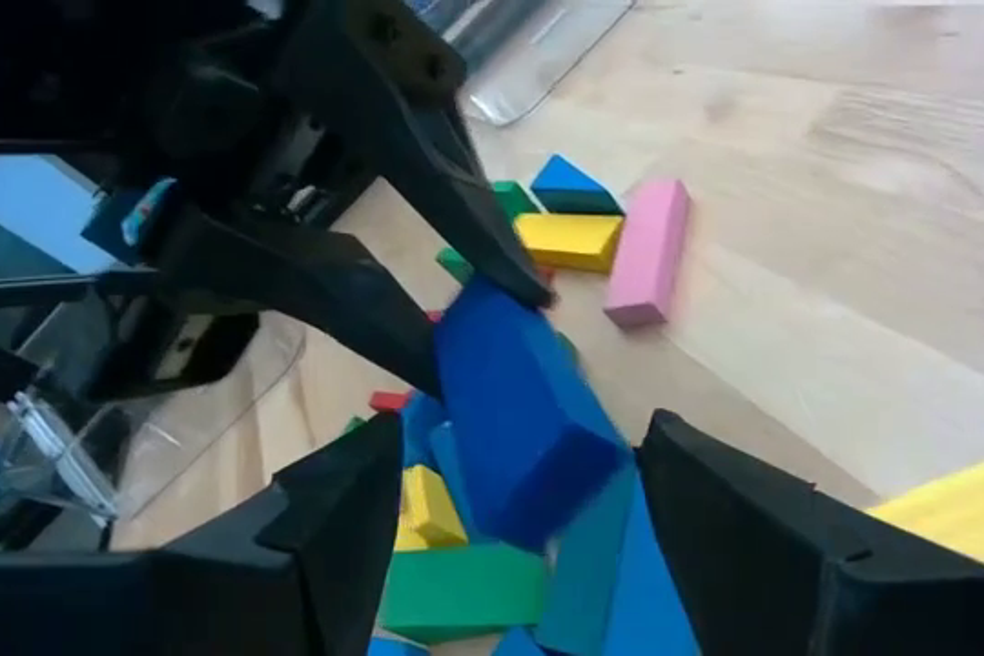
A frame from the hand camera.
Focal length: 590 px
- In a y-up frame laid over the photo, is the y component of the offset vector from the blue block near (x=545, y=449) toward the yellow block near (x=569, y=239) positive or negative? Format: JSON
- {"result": "positive"}
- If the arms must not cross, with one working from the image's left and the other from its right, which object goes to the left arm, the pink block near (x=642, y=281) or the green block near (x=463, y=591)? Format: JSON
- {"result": "the green block"}
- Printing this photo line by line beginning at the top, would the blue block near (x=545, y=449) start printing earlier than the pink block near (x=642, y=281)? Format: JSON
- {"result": "no"}
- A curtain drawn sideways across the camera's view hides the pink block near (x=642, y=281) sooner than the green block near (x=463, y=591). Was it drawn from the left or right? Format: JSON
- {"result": "right"}
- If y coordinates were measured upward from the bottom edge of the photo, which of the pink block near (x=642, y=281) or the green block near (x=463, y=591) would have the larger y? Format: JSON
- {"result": "the pink block"}
